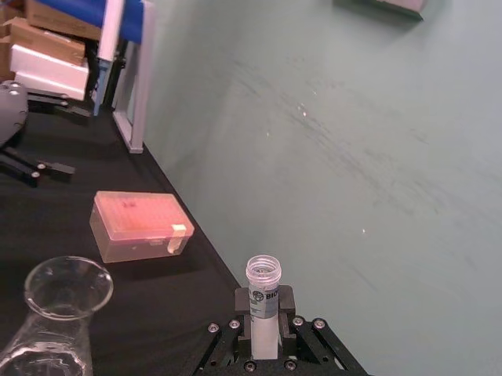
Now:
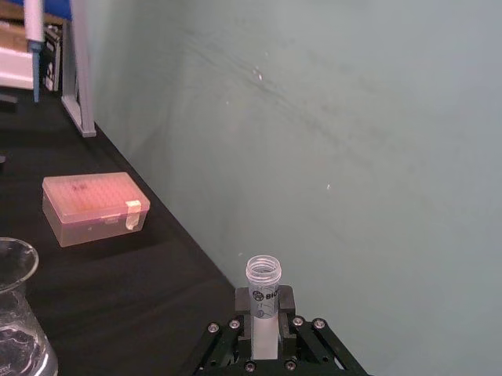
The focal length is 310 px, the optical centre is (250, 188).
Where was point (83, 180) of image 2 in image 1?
[133, 198]
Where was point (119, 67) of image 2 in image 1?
[164, 88]
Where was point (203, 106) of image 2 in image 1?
[242, 135]
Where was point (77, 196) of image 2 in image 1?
[126, 213]
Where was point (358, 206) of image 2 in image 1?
[395, 256]
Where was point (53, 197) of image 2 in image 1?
[104, 212]
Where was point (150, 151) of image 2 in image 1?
[182, 171]
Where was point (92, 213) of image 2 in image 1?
[140, 233]
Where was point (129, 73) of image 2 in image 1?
[172, 94]
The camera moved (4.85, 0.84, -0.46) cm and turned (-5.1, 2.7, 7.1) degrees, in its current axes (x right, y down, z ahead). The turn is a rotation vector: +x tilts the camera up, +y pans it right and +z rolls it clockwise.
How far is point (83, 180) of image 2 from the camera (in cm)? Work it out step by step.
Same point in image 1: (133, 198)
Lens distortion: small
Without the rotation = (133, 198) rotated by (5.1, -2.7, -7.1) degrees = (117, 186)
Shift in x = 117 − 83 = 34 px
Pixels from centre = 117 − 250 = -133 px
Depth = (focal length × move right − pixels from centre × move ahead) / shift = (310 × 4.85 − (-133) × (-0.46)) / 34 = (1503.5 − 61.18) / 34 = 1442.32 / 34 = 42.4 cm
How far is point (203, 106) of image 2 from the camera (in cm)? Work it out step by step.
Same point in image 1: (242, 135)
Lens distortion: small
Without the rotation = (242, 135) rotated by (5.1, -2.7, -7.1) degrees = (219, 108)
Shift in x = 219 − 203 = 16 px
Pixels from centre = 219 − 250 = -31 px
Depth = (focal length × move right − pixels from centre × move ahead) / shift = (310 × 4.85 − (-31) × (-0.46)) / 16 = (1503.5 − 14.26) / 16 = 1489.24 / 16 = 93.1 cm
